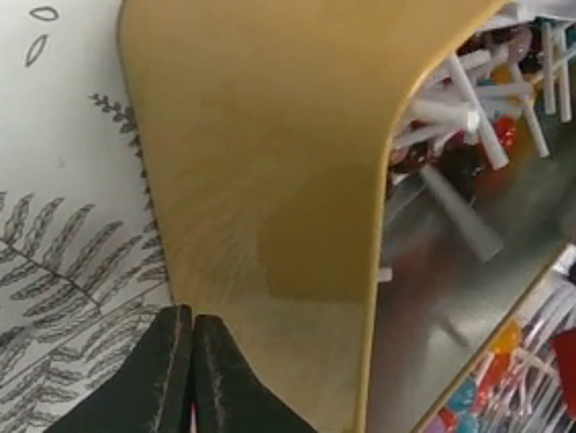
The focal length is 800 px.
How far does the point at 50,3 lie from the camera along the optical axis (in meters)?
0.114

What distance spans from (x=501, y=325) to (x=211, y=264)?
0.100 m

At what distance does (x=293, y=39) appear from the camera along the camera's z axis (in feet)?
0.363

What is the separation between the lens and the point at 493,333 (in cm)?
21.7

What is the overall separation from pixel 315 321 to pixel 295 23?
51 mm

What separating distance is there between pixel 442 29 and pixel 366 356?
0.055m

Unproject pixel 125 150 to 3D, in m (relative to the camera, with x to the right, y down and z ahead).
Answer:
(-0.029, -0.012, 0.142)

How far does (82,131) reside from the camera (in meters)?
0.131

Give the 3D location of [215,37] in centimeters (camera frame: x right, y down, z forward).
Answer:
(-1.1, -2.6, 11.6)

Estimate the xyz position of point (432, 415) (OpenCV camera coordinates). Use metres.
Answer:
(0.035, 0.049, 0.201)

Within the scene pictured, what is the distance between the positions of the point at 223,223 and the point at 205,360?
0.033 meters

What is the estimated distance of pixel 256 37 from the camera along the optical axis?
11.3 centimetres

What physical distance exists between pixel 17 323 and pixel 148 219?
3.3 centimetres

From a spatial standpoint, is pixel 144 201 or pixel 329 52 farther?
pixel 144 201

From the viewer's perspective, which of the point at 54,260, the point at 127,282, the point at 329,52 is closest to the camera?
the point at 329,52

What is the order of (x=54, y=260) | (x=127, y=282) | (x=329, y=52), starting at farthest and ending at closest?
1. (x=127, y=282)
2. (x=54, y=260)
3. (x=329, y=52)

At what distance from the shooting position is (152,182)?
5.90 inches

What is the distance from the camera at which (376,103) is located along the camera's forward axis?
103mm

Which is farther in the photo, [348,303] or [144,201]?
[144,201]

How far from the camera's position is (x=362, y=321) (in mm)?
127

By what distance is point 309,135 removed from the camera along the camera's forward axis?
11.1 centimetres

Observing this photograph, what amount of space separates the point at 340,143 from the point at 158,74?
0.036m
